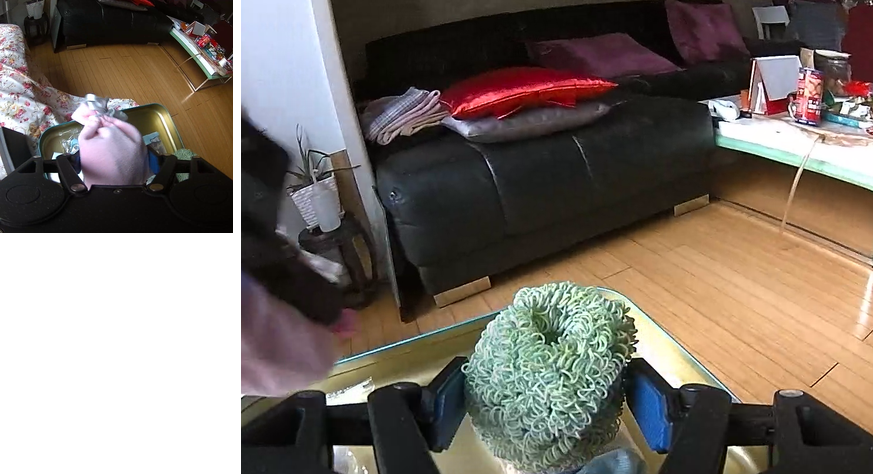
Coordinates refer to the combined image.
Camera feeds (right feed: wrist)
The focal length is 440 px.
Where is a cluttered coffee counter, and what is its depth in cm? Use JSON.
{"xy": [845, 148], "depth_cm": 87.4}
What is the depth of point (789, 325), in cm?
80.9
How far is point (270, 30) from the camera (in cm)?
93.7
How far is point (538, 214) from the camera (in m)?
1.10
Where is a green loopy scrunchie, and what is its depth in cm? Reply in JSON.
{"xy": [548, 372], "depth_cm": 11.0}
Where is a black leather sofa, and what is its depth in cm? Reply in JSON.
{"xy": [540, 165], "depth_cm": 105.4}
